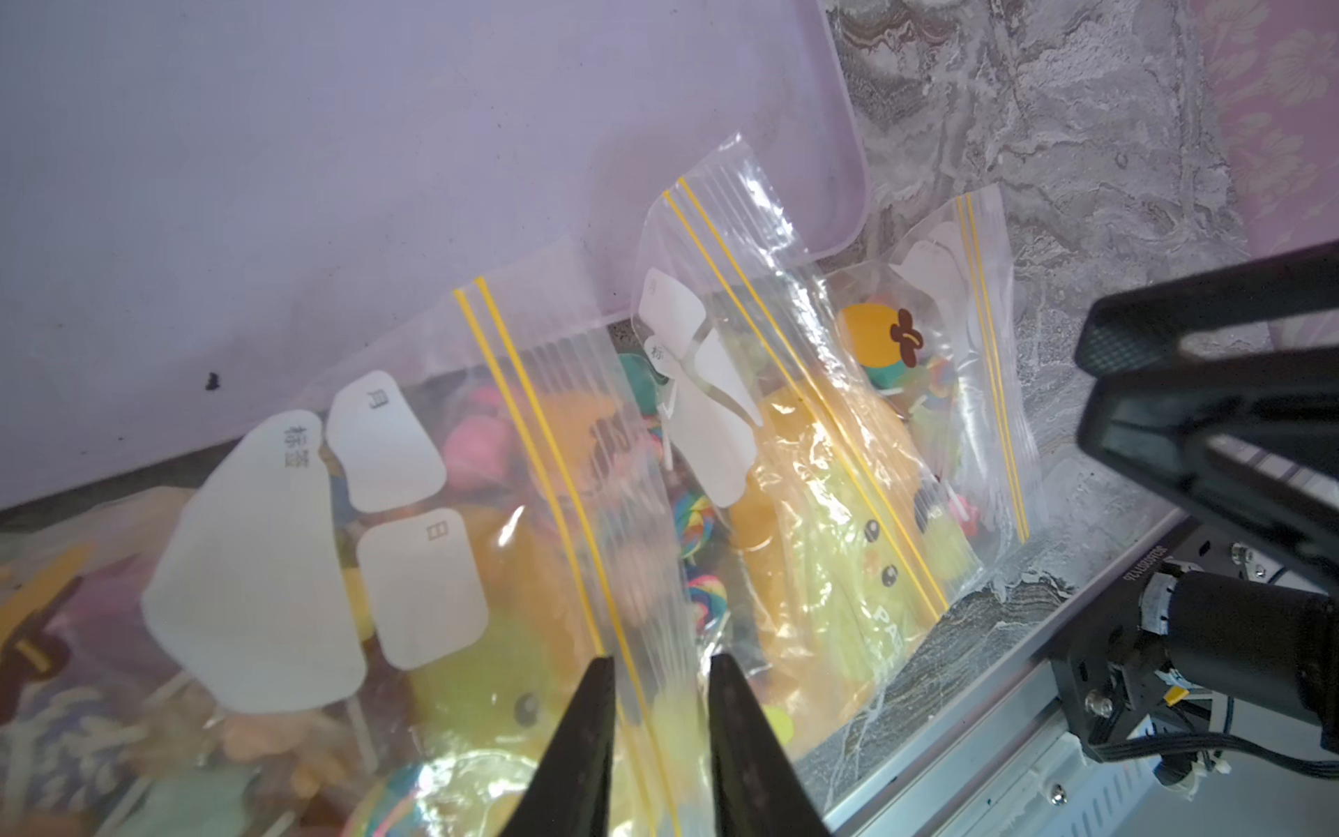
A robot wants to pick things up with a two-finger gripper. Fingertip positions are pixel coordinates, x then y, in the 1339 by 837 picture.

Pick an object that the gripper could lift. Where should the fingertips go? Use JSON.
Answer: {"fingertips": [[644, 428], [785, 403]]}

